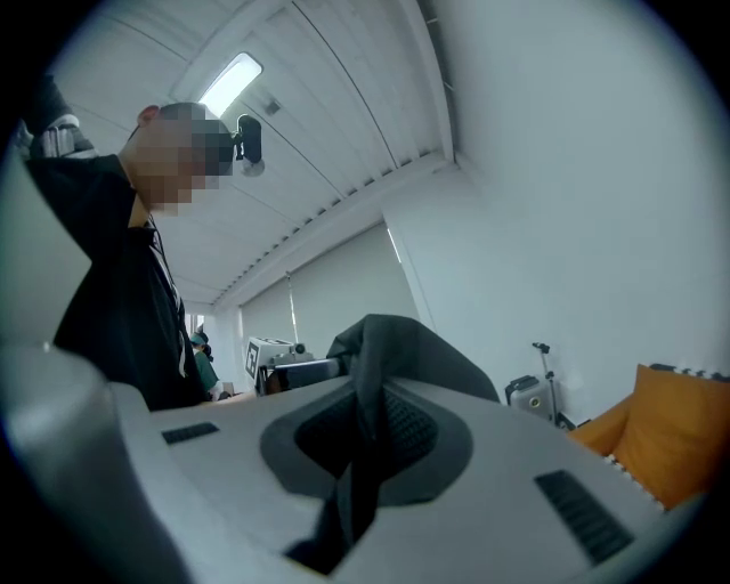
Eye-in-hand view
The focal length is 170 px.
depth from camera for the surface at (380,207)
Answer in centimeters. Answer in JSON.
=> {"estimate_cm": 170.5}
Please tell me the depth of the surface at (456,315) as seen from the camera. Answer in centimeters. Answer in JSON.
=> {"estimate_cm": 123.2}
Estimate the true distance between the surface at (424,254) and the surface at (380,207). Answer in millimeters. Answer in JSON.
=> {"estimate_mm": 736}
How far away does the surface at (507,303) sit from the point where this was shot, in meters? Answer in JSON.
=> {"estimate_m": 1.081}
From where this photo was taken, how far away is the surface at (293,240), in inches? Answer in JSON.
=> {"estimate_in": 79.9}
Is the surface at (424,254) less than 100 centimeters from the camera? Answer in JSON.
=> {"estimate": false}
